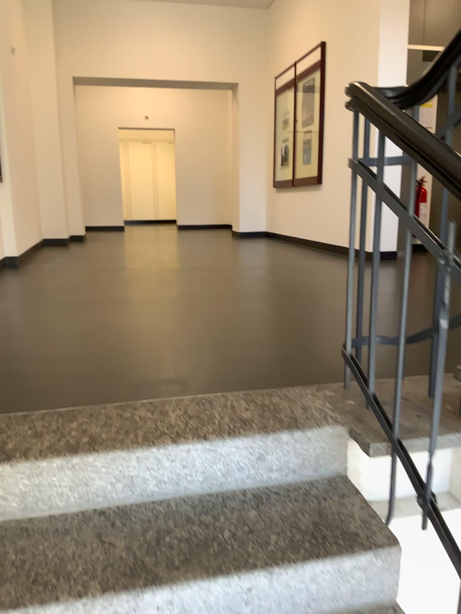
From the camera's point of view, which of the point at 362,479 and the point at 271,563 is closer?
the point at 271,563

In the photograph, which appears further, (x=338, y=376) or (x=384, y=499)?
(x=338, y=376)

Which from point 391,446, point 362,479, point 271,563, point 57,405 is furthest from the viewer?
point 57,405

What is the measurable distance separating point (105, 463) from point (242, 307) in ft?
5.96

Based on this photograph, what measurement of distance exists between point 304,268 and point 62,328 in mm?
2452

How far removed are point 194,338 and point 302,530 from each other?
1248 mm

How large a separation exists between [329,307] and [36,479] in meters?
2.11

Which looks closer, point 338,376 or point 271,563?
point 271,563

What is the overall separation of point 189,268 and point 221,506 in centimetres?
327

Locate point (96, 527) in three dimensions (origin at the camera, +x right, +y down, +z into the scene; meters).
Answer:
(-0.33, 0.56, 1.27)

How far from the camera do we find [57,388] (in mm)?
1767

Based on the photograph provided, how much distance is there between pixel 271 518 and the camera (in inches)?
51.2

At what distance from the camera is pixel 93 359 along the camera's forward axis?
2.08m

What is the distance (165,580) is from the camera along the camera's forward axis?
1.10 metres

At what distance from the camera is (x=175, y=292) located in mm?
3500

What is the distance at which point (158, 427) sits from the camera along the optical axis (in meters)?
1.47

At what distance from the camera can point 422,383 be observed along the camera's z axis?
1.77 m

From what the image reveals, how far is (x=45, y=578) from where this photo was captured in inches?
43.5

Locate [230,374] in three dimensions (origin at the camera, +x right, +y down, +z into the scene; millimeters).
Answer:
(4, 272, 1889)

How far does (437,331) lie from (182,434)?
729 millimetres

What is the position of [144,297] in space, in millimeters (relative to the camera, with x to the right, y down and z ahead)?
(-560, -19, 3363)

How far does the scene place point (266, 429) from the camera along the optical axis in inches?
57.2

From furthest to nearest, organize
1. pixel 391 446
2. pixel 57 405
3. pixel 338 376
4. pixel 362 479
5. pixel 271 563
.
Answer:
pixel 338 376
pixel 57 405
pixel 362 479
pixel 391 446
pixel 271 563
